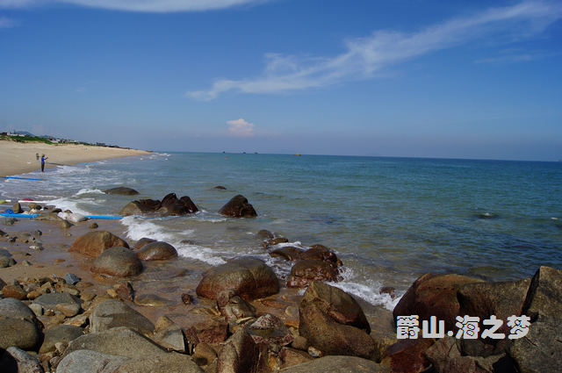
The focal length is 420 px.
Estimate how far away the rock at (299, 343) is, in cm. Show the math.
Endpoints: (291, 343), (308, 347)
Actual span: about 18.3 cm
Span in pixels = sqrt((308 - 291)^2 + (347 - 343)^2) = 17 px
Depth = focal length * actual span / span in pixels = 420 * 18.3 / 17 = 452.1 cm
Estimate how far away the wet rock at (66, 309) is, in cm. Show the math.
Endpoints: (55, 309), (80, 309)
Actual span: about 30.5 cm
Span in pixels = 80 - 55 = 25 px
Depth = focal length * actual span / span in pixels = 420 * 30.5 / 25 = 512.4 cm
